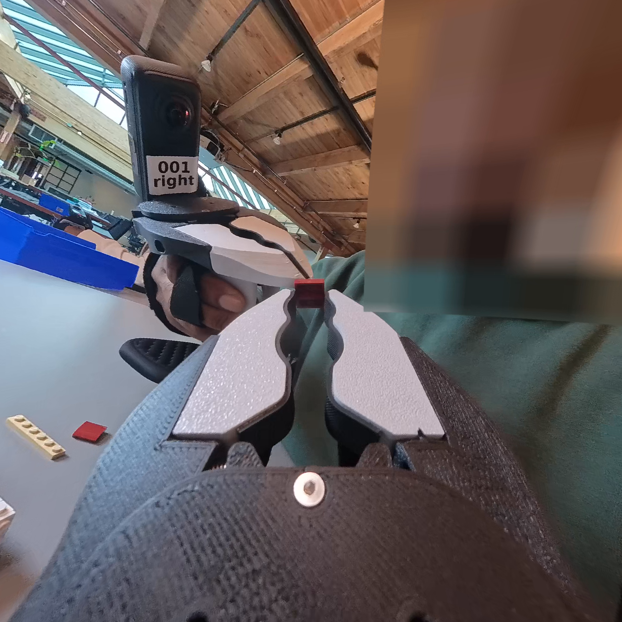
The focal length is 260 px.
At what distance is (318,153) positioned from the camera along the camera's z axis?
169.93 inches

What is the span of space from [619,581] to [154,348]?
18.90 inches

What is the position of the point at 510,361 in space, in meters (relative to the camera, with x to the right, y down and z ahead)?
(0.173, 0.044, 0.226)

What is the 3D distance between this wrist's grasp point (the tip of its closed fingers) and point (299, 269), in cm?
1.6

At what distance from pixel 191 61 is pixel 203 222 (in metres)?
5.15

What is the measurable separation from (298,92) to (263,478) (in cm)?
432.1

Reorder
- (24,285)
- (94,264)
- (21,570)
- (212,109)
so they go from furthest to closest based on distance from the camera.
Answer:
(212,109) > (94,264) > (24,285) > (21,570)

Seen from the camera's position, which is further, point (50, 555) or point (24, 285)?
point (24, 285)

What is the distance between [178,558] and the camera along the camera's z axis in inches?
1.63

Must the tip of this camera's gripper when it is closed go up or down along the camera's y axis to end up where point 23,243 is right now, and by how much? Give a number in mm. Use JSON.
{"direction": "up", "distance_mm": 142}

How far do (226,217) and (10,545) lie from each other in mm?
212

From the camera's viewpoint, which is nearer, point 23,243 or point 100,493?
point 100,493

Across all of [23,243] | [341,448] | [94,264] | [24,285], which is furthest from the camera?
[94,264]

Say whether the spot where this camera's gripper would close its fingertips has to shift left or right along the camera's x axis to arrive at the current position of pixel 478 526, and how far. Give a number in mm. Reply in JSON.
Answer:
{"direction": "right", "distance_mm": 29}

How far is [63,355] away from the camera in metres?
0.29

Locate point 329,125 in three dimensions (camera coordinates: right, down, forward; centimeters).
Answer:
(25.5, -258.1, 363.7)

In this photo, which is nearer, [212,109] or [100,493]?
[100,493]

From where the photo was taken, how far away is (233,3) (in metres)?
2.65

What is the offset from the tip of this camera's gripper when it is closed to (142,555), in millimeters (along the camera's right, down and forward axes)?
(-26, 48, -103)

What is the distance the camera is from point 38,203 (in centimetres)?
216.2

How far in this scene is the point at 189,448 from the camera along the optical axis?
0.198 feet

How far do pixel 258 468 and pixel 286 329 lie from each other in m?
0.05

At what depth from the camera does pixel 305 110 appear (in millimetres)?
3581

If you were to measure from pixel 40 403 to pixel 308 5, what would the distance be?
11.671 ft

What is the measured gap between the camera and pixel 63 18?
334.1 cm

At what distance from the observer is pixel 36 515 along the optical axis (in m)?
0.14

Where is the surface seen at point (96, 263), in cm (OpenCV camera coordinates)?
(-57.3, -12.7, 69.6)
